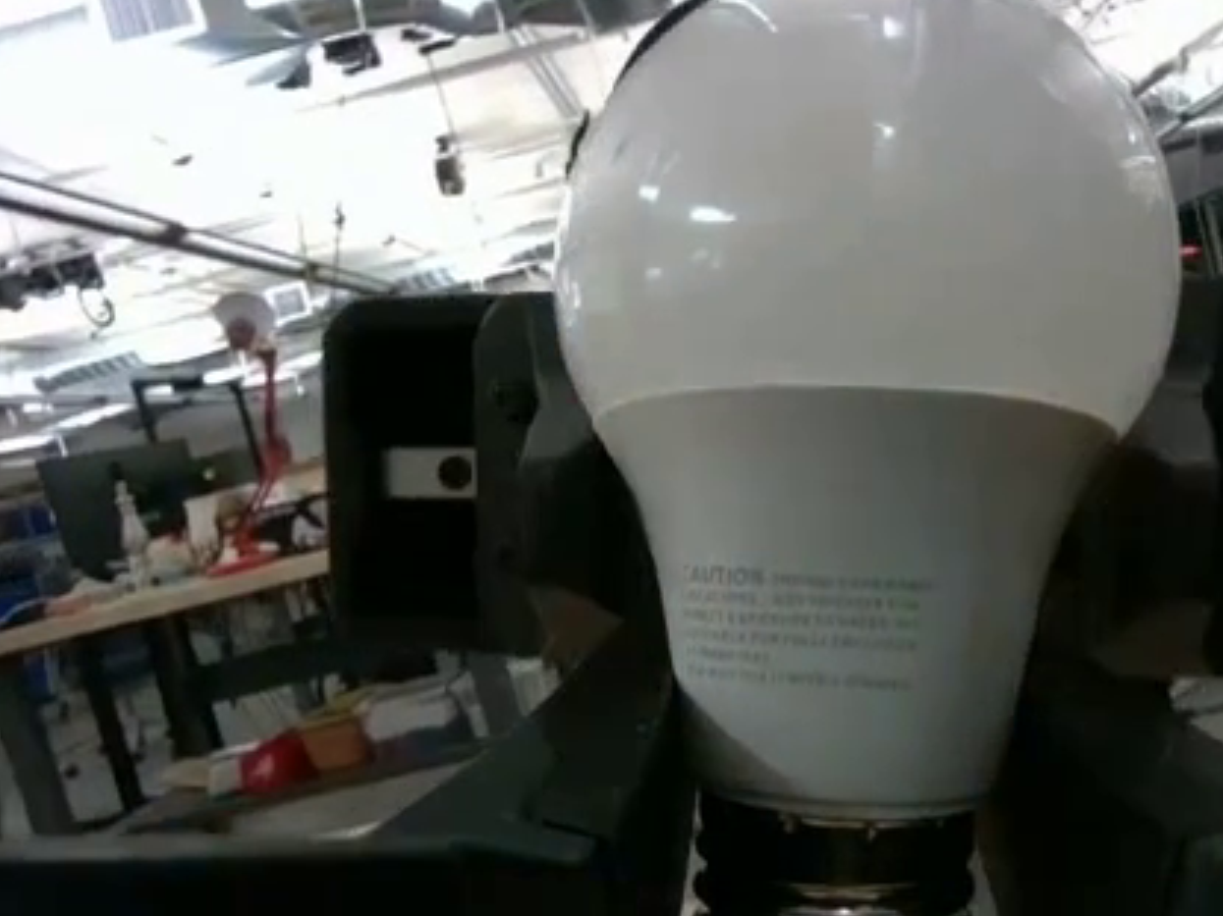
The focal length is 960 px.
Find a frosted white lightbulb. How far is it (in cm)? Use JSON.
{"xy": [864, 278], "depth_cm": 7.1}
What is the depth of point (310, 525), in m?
2.286
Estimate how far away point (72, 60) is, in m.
3.312
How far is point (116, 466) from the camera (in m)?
2.645
